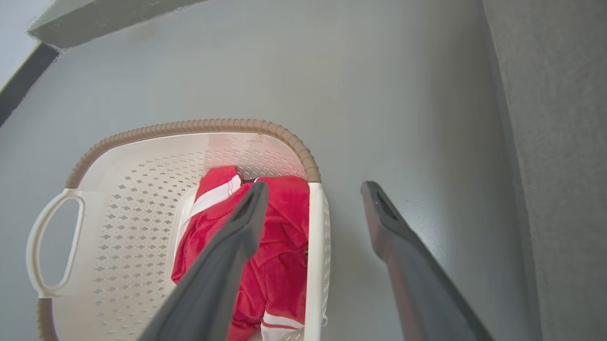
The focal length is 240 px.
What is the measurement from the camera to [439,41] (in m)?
0.32

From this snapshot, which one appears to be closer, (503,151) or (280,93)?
(503,151)

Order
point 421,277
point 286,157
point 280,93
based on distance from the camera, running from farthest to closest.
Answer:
point 280,93
point 286,157
point 421,277

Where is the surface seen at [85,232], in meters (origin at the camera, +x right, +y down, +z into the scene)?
(-0.241, 0.069, 0.256)

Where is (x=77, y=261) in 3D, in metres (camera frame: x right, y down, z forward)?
(-0.243, 0.098, 0.245)

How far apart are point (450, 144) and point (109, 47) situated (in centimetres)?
81.8

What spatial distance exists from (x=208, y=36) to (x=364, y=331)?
1.870 ft

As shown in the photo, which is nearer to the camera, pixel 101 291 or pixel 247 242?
pixel 247 242

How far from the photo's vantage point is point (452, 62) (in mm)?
304

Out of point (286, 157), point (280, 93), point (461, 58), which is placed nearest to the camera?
point (286, 157)

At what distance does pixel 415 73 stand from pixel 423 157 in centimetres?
12.2

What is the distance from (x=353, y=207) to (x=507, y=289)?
172 mm

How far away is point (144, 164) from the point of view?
0.936 ft

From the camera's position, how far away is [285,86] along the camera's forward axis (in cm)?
38.5

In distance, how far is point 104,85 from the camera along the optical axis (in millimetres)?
568

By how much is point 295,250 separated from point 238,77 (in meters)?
0.33

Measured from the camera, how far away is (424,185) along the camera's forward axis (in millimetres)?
276

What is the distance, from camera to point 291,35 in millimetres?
410

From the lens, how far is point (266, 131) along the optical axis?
0.661ft

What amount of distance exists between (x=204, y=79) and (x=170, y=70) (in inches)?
4.24

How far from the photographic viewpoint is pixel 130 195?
0.30 meters

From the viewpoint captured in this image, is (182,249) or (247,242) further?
(182,249)

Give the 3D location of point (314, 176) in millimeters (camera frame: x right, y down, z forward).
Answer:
(8, 4, 167)
